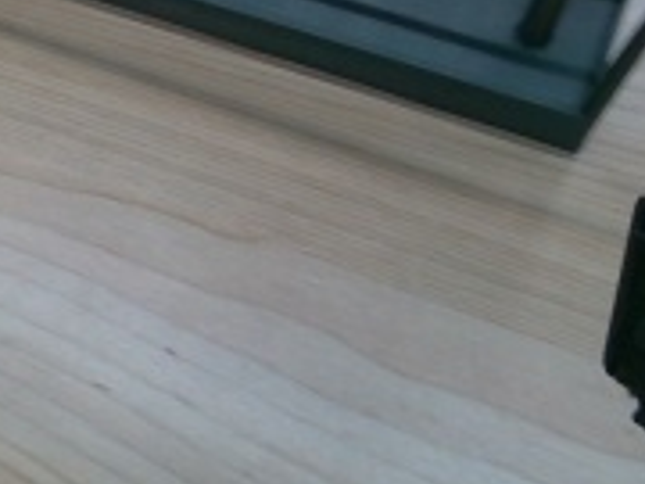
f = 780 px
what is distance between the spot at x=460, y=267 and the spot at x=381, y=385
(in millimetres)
35 mm

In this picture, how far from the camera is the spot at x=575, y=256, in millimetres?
198 mm

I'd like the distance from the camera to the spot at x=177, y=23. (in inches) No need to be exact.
9 in

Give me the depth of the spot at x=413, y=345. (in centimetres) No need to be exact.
18 cm

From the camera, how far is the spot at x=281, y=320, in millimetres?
184 mm

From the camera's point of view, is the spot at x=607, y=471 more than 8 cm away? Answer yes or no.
Yes

